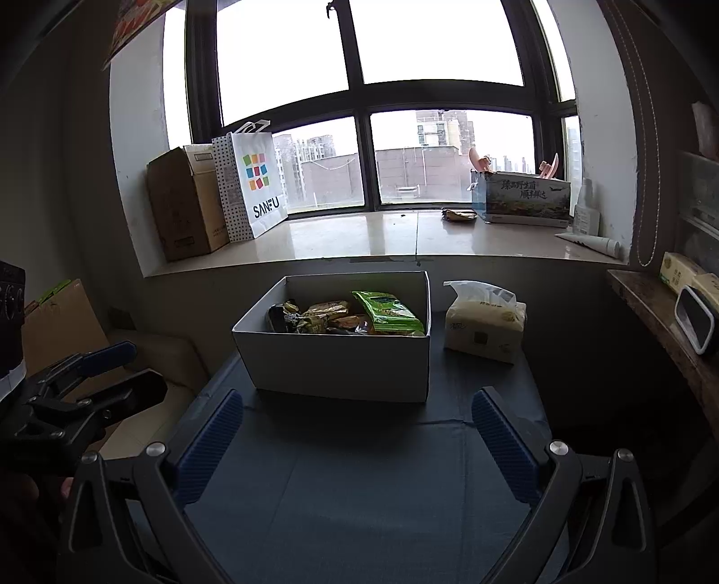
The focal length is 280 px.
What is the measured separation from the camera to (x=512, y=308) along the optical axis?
0.406m

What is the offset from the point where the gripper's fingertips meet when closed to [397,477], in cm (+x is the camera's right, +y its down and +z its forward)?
(5.0, 16.1, 15.3)

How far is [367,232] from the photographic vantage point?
29.52 inches

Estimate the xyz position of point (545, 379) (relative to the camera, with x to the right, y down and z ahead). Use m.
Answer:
(0.528, 0.190, 0.615)

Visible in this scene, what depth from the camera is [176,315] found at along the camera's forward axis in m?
0.820

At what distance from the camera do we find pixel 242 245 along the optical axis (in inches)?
32.89

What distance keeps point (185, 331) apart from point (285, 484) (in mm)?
779

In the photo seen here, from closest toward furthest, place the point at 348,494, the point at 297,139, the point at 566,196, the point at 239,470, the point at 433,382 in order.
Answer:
the point at 348,494
the point at 239,470
the point at 433,382
the point at 566,196
the point at 297,139

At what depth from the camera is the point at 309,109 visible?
34.90 inches

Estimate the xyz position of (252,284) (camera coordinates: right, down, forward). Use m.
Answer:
(-0.260, -0.069, 0.671)

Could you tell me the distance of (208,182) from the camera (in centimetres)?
77.0

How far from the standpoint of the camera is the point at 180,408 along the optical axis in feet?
2.559

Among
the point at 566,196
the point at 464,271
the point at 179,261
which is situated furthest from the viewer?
the point at 179,261

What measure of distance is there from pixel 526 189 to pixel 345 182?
70.2 centimetres

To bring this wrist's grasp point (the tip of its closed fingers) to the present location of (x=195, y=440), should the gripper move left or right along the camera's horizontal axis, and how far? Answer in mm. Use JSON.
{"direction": "left", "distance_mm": 54}

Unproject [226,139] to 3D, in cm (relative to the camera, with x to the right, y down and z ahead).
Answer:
(-42.6, -57.2, 72.1)

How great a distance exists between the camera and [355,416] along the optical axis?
375 millimetres

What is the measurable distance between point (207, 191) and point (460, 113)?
3.158ft

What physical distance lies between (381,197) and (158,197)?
0.866 m

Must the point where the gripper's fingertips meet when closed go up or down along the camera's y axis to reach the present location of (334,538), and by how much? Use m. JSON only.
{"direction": "down", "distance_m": 0.206}

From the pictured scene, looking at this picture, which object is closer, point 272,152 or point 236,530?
point 236,530

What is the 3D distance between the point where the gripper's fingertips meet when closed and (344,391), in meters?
0.280

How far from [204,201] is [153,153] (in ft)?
1.168

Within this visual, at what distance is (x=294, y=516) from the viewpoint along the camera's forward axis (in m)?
0.247

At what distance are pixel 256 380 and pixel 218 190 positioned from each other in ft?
2.416

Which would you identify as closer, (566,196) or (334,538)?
(334,538)

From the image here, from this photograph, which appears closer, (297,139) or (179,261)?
(179,261)
